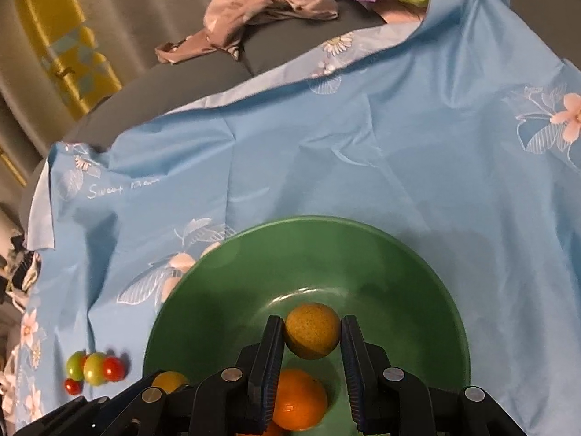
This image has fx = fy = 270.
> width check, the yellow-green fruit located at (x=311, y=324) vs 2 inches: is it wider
no
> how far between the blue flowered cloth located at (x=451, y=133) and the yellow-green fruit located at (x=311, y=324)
approximately 354 millimeters
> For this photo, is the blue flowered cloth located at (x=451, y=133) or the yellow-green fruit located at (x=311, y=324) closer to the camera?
the yellow-green fruit
